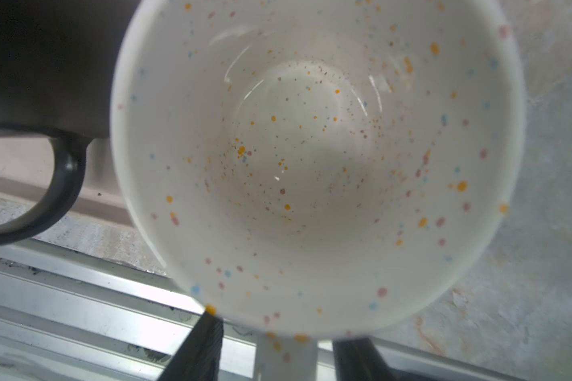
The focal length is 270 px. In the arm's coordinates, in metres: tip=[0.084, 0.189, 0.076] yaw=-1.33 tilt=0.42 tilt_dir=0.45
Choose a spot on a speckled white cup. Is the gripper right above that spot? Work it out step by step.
Speckled white cup: at (312, 125)
Spot straight below the gripper: (283, 250)
Gap right in the image ≈ 0.016 m
Gap up in the image ≈ 0.068 m
Image right, in the arm's axes = (cos(yaw), sin(yaw)) = (cos(-1.33), sin(-1.33)) = (0.238, -0.971)
Image up, in the arm's axes = (-sin(yaw), cos(yaw)) = (0.971, 0.238)
Move = gap right × image right + gap up × image up = 0.016 × (0.238, -0.971) + 0.068 × (0.971, 0.238) = (0.070, 0.001) m
Target = tip + move = (0.084, 0.189) + (0.070, 0.001) = (0.154, 0.190) m
Length of the move = √(0.070² + 0.001²) = 0.070 m
Lined up (within 0.02 m)? 0.070 ≥ 0.02, so no
